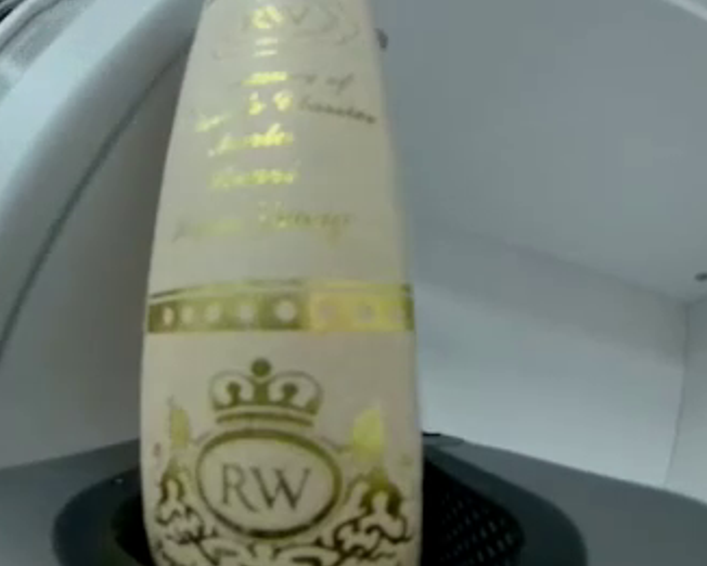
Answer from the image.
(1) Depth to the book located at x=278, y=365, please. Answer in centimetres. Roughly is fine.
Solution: 5 centimetres
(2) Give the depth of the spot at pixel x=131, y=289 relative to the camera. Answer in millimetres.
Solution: 91 millimetres
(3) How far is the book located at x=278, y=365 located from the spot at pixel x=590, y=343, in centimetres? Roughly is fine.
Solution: 33 centimetres
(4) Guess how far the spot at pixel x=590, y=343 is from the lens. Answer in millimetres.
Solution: 280 millimetres
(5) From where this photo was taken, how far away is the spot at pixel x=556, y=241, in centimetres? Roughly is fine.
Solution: 29 centimetres
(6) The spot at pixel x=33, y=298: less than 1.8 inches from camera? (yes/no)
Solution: No
